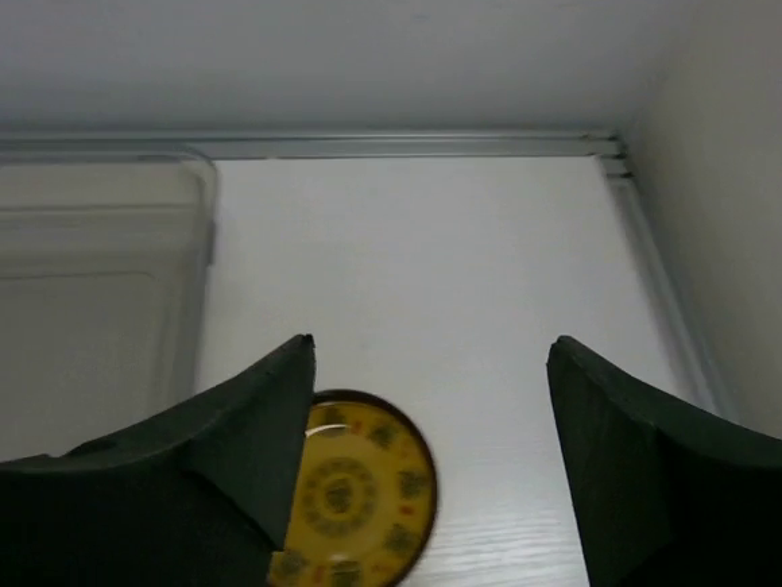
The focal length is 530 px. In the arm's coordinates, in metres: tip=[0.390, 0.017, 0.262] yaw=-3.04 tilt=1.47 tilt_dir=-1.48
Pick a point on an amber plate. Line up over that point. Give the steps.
Amber plate: at (364, 512)
Going straight down, the gripper lands at: (388, 524)
Gap right in the picture: about -0.017 m
Gap up in the picture: about 0.008 m
Picture right, in the arm's axes = (cos(yaw), sin(yaw)) = (cos(-3.04), sin(-3.04)) = (-0.995, -0.101)
Picture up, in the arm's axes = (-sin(yaw), cos(yaw)) = (0.101, -0.995)
Move = gap right * picture right + gap up * picture up = -0.017 * (-0.995, -0.101) + 0.008 * (0.101, -0.995) = (0.018, -0.006) m
New position = tip + move = (0.390, 0.017) + (0.018, -0.006) = (0.408, 0.011) m
Length of the move = sqrt(0.018^2 + (-0.006)^2) = 0.019 m
Lined up to begin with (within 0.02 m)? 0.019 < 0.02, so yes
